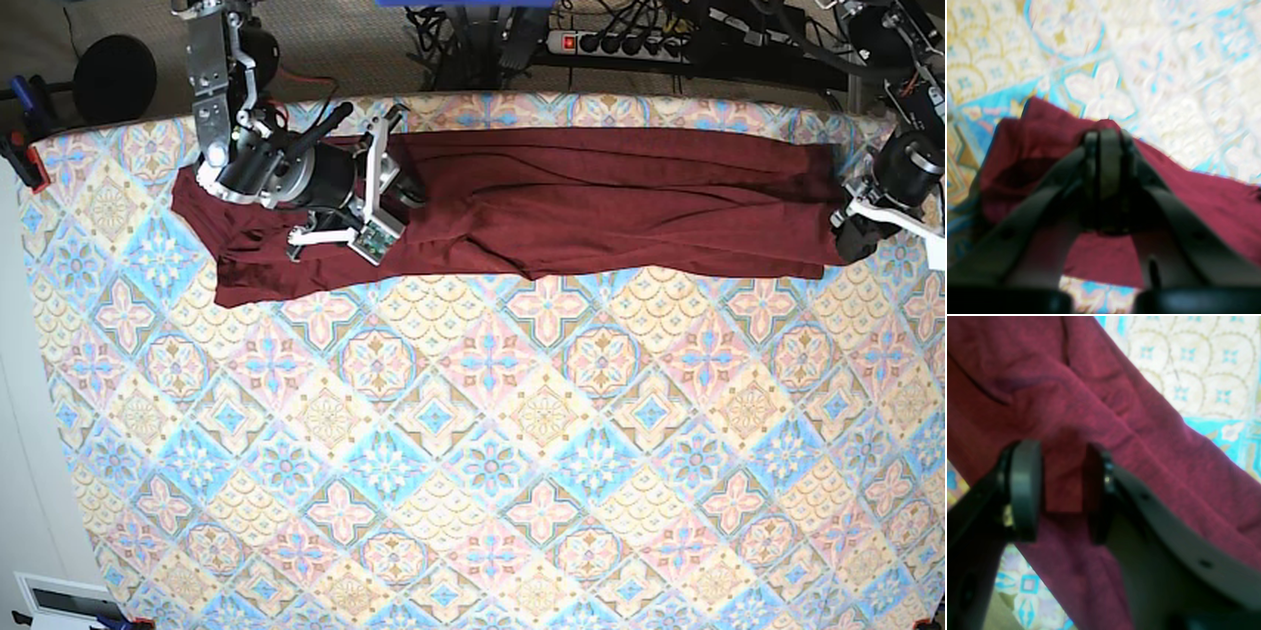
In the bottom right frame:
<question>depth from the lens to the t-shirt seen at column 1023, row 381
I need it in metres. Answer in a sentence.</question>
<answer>The t-shirt seen at column 1023, row 381 sits 0.146 m from the camera.</answer>
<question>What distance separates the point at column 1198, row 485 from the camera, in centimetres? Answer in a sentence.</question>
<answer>The range from the camera to the point at column 1198, row 485 is 18.1 cm.</answer>
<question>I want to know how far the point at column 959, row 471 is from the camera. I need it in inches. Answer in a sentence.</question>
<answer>From the viewpoint of this photo, the point at column 959, row 471 is 6.4 in away.</answer>
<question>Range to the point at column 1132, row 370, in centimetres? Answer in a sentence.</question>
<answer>From the viewpoint of this photo, the point at column 1132, row 370 is 17.8 cm away.</answer>
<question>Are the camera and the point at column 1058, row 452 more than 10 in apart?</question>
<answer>no</answer>
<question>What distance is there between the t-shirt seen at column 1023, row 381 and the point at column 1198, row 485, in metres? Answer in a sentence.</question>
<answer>From the t-shirt seen at column 1023, row 381 to the point at column 1198, row 485 it is 0.138 m.</answer>
